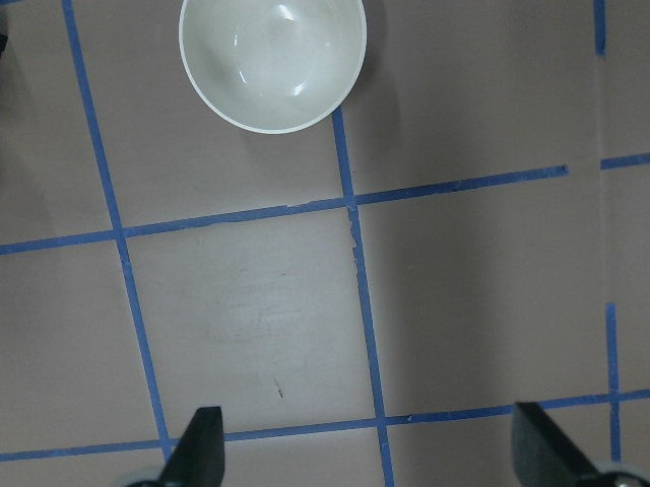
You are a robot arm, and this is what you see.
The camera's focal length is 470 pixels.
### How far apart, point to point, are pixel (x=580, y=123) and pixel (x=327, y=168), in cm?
23.8

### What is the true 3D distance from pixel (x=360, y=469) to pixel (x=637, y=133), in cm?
43.7

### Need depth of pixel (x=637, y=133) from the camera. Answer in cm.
43.3

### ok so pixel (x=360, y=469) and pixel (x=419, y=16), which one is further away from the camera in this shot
pixel (x=360, y=469)

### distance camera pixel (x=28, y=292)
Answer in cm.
50.0

